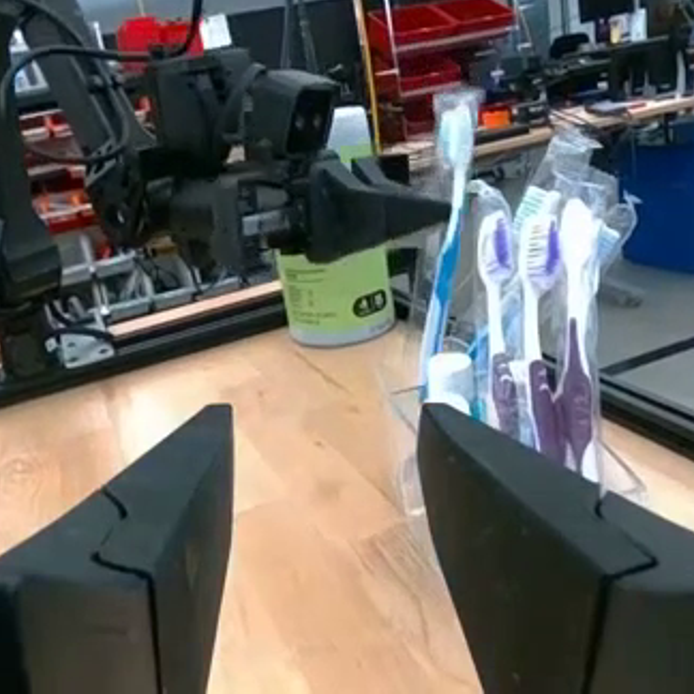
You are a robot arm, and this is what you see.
Q1. How far am I from the blue-bristled toothbrush at (542, 266), measured at the fingertips, in inches? Roughly is fine.
A1. 7

